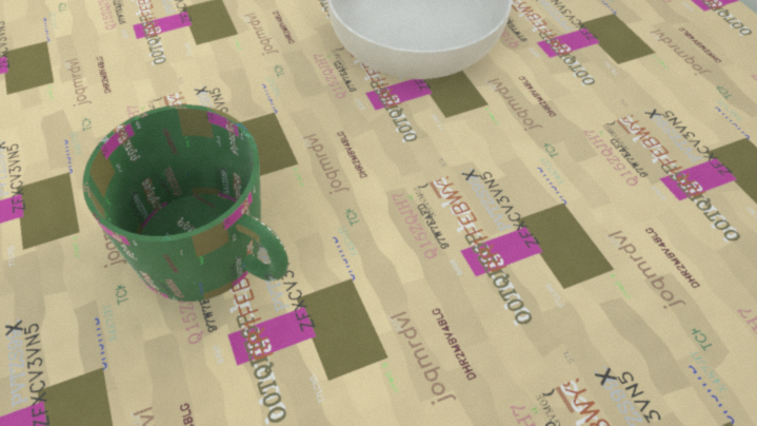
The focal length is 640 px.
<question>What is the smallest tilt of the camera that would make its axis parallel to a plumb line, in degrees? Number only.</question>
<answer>35</answer>
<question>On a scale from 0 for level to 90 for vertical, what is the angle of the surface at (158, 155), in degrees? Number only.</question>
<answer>85</answer>
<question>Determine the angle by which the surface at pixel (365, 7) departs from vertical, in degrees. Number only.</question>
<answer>90</answer>
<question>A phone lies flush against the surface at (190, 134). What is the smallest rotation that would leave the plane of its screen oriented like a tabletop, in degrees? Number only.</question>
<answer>85</answer>
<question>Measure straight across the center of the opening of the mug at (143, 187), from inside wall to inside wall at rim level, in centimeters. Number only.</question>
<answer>8.9</answer>
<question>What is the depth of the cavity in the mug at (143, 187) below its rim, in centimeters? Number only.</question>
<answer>7.5</answer>
